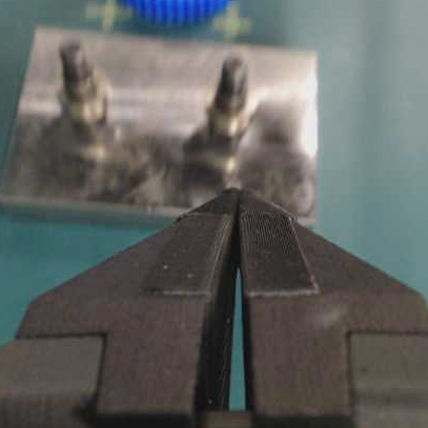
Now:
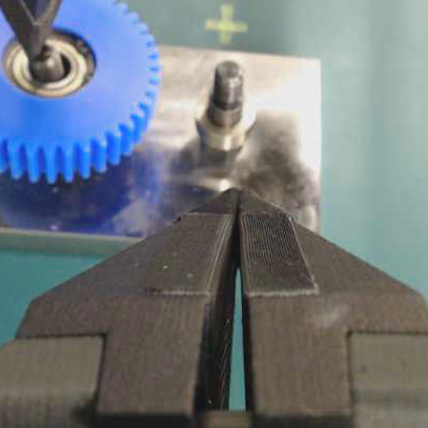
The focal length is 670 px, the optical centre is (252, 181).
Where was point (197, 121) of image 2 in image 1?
[205, 108]
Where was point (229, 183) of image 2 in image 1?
[234, 164]
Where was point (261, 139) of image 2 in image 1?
[262, 124]
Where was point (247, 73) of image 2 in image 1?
[251, 64]
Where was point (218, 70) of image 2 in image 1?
[225, 64]
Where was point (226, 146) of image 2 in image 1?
[232, 130]
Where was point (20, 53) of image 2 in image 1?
[54, 46]
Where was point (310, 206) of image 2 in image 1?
[305, 184]
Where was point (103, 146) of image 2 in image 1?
moved
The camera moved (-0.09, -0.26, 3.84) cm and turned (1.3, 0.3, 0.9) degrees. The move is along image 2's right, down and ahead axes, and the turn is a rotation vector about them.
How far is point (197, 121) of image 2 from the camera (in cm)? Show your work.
Match in image 1: (205, 108)
Lens distortion: small
Corrected for the turn = (205, 108) rotated by (-1.3, -0.3, -0.9) degrees = (201, 124)
Disparity in x = 201 - 197 = 4 px, too small to triangulate
Estimated depth ~ 27.6 cm
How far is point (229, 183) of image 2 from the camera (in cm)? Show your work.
Match in image 1: (234, 164)
Lens distortion: small
Corrected for the turn = (234, 164) rotated by (-1.3, -0.3, -0.9) degrees = (230, 180)
Disparity in y = 180 - 183 = -3 px, too small to triangulate
Estimated depth ~ 28.8 cm
